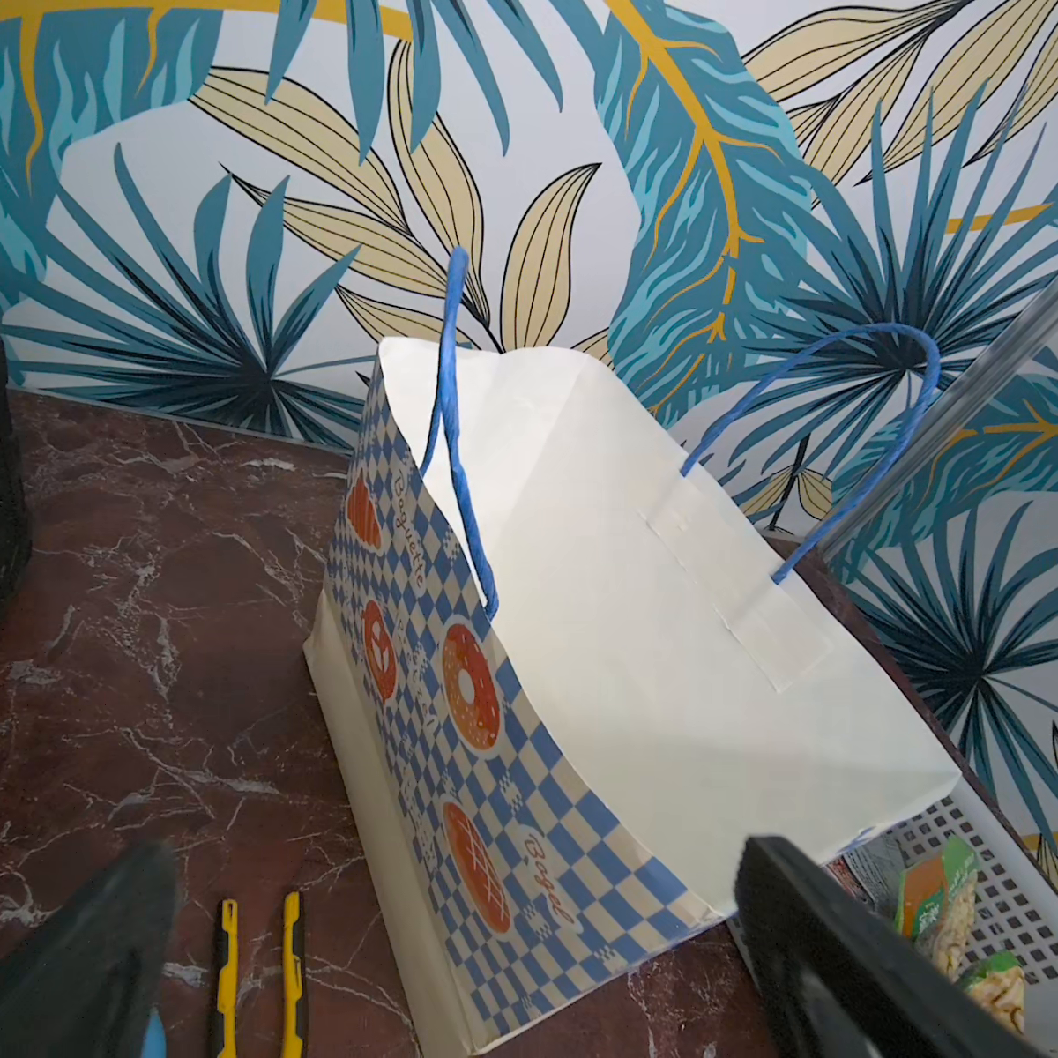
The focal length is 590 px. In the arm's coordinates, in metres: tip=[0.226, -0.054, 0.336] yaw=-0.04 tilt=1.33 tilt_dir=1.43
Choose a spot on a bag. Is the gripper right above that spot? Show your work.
Bag: at (577, 791)
Where the gripper would land: below the image
Error right in the image ≈ 0.064 m
Error up in the image ≈ 0.050 m
Image right, in the arm's axes = (cos(yaw), sin(yaw)) = (cos(-0.04), sin(-0.04)) = (0.999, -0.040)
Image up, in the arm's axes = (-sin(yaw), cos(yaw)) = (0.040, 0.999)
Move = error right · image right + error up · image up = 0.064 · (0.999, -0.040) + 0.050 · (0.040, 0.999) = (0.066, 0.047) m
Goal = tip + move = (0.226, -0.054) + (0.066, 0.047) = (0.292, -0.007) m
Distance to move = √(0.066² + 0.047²) = 0.081 m
Lined up (within 0.02 m)? 0.081 ≥ 0.02, so no
